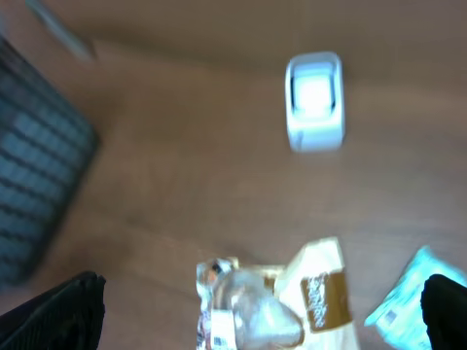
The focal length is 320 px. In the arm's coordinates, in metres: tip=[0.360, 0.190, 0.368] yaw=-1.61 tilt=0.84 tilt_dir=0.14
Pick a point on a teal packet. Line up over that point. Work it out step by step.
Teal packet: at (396, 319)
Spot straight below the gripper: (326, 301)
Offset right in the picture ≈ 0.086 m
Offset up in the picture ≈ -0.022 m
Picture right, in the arm's axes = (cos(yaw), sin(yaw)) = (cos(-1.61), sin(-1.61)) = (-0.039, -0.999)
Picture up, in the arm's axes = (-sin(yaw), cos(yaw)) = (0.999, -0.039)
Move = offset right × picture right + offset up × picture up = 0.086 × (-0.039, -0.999) + (-0.022) × (0.999, -0.039) = (-0.025, -0.085) m
New position = tip + move = (0.360, 0.190) + (-0.025, -0.085) = (0.335, 0.105) m
Length of the move = √((-0.025)² + (-0.085)²) = 0.089 m
Lined up before moving (within 0.02 m)? 0.089 ≥ 0.02, so no
